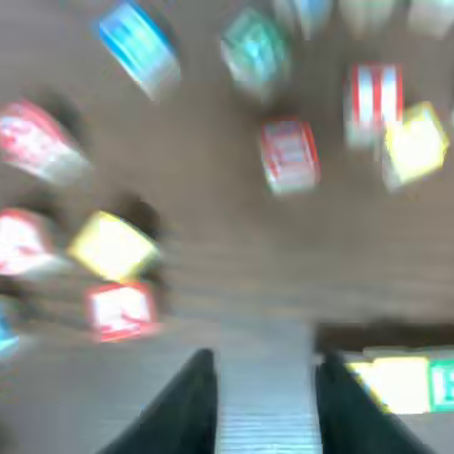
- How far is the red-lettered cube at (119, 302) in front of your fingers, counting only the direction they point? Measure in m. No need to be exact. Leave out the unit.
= 0.12
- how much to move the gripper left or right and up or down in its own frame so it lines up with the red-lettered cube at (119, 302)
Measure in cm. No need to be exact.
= left 8, down 7
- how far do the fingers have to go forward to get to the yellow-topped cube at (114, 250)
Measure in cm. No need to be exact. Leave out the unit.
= 13
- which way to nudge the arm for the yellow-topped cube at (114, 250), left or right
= left
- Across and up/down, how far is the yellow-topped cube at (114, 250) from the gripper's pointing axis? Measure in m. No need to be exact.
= left 0.08, down 0.04
